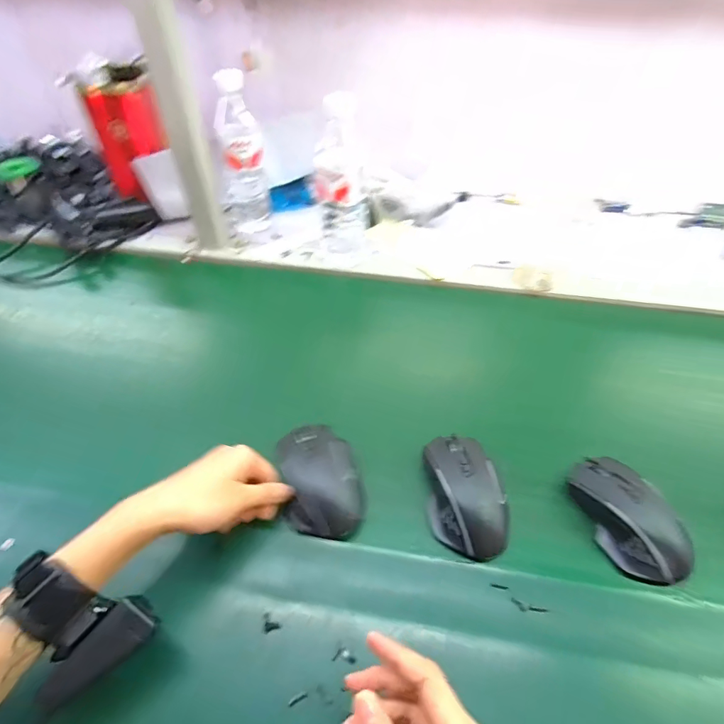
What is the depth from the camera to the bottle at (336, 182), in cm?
61.9
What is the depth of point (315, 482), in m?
0.406
